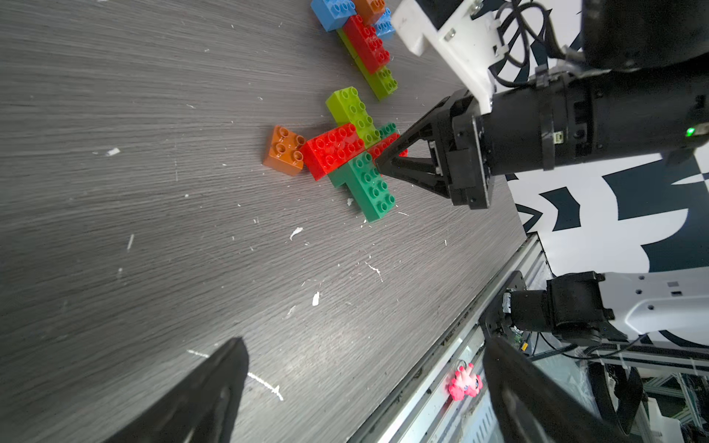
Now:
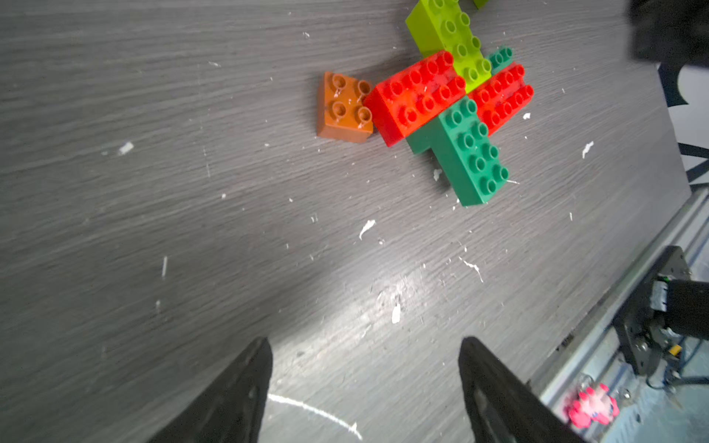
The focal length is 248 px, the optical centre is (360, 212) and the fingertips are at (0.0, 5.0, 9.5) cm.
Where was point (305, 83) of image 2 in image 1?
[256, 128]
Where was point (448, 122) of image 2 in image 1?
[354, 165]
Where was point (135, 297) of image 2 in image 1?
[101, 263]
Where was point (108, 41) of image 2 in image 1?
[112, 79]
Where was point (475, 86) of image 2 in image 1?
[370, 145]
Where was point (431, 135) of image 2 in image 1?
[344, 174]
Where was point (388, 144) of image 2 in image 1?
[315, 178]
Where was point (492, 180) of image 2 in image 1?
[385, 203]
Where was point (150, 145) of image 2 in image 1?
[133, 152]
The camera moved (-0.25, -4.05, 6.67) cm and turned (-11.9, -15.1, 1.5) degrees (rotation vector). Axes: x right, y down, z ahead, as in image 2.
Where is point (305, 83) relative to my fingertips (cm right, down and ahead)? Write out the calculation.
Match in image 1: (256, 128)
Lens distortion: small
With the camera's turn undone = (256, 128) rotated by (11.9, 15.1, -1.5) degrees = (318, 76)
Parallax in x = 318 - 305 = 13 px
Pixels from centre = 318 - 360 = -42 px
Depth = (focal length * move right - pixels from centre * move ahead) / parallax = (248 * (-0.25) - (-42) * 6.67) / 13 = (-62 - (-280.14)) / 13 = 218.14 / 13 = 16.8 cm
Right of the camera ≈ -3.8 cm
Down from the camera ≈ -8.2 cm
Offset = (right, down, depth) - fingertips = (-3.8, -8.2, 16.8) - (0.0, 5.0, 9.5) = (-3.8, -13.2, 7.3) cm
Between the fingers? no
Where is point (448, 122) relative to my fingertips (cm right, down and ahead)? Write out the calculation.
Match in image 1: (354, 165)
Lens distortion: small
With the camera's turn undone = (354, 165) rotated by (11.9, 15.1, -1.5) degrees = (420, 105)
Parallax in x = 420 - 448 = -28 px
Pixels from centre = 420 - 360 = 60 px
Depth = (focal length * move right - pixels from centre * move ahead) / parallax = (248 * (-0.25) - 60 * 6.67) / (-28) = (-62 - 400.2) / (-28) = -462.2 / (-28) = 16.5 cm
Right of the camera ≈ 5.8 cm
Down from the camera ≈ -5.7 cm
Offset = (right, down, depth) - fingertips = (5.8, -5.7, 16.5) - (0.0, 5.0, 9.5) = (5.8, -10.7, 7.0) cm
Between the fingers? no
